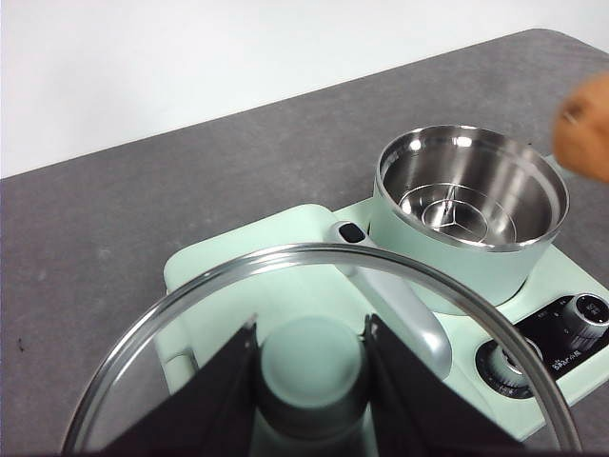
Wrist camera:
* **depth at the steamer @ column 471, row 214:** 424 mm
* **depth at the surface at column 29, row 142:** 569 mm
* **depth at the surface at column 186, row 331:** 335 mm
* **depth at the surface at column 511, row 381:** 326 mm
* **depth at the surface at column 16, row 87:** 520 mm
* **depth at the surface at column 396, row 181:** 403 mm
